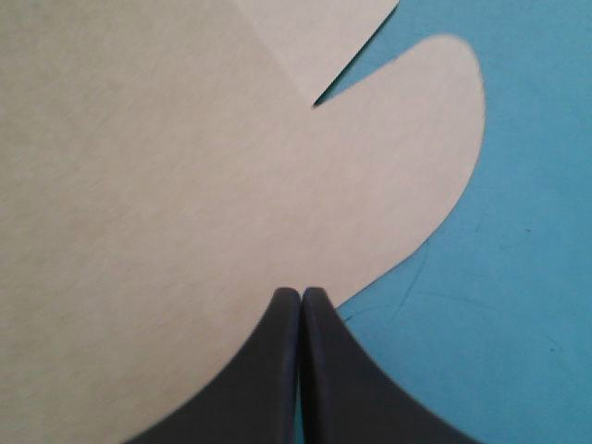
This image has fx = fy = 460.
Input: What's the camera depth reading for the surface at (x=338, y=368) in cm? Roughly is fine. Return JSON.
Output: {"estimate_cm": 8}
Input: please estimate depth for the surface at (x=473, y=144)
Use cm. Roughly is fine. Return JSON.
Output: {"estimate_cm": 27}
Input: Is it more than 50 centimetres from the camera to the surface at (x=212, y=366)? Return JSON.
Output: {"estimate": false}
